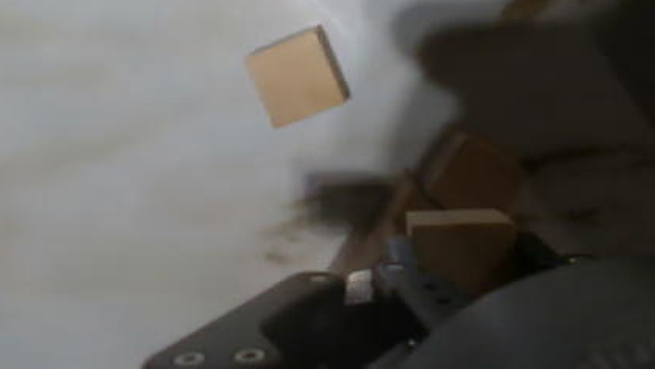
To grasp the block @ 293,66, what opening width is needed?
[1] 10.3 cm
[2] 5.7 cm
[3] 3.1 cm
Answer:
3
